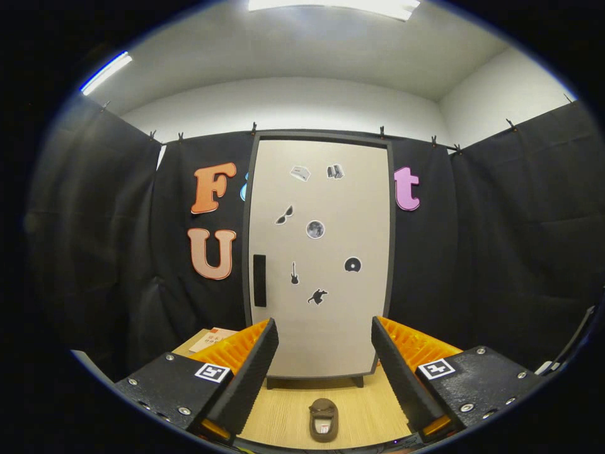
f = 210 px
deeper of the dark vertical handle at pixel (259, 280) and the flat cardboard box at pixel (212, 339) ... flat cardboard box
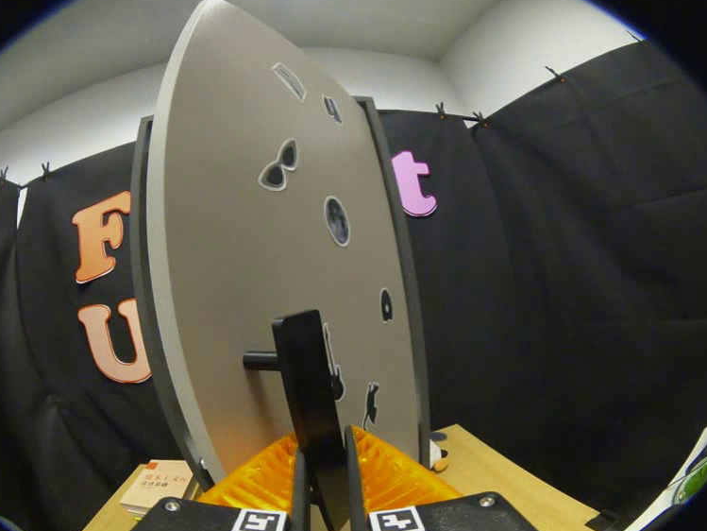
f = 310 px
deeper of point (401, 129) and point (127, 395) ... point (401, 129)
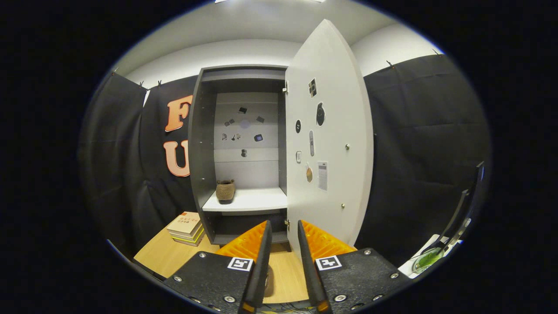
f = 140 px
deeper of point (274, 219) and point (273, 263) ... point (274, 219)
